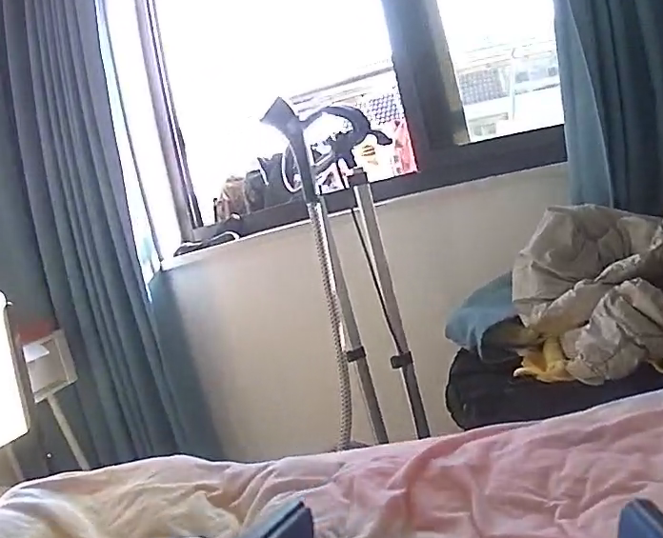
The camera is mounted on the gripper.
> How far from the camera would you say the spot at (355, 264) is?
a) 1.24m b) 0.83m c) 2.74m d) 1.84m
d
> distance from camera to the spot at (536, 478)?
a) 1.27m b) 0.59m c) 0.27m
b
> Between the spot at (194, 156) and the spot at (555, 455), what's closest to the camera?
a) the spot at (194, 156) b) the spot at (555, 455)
b
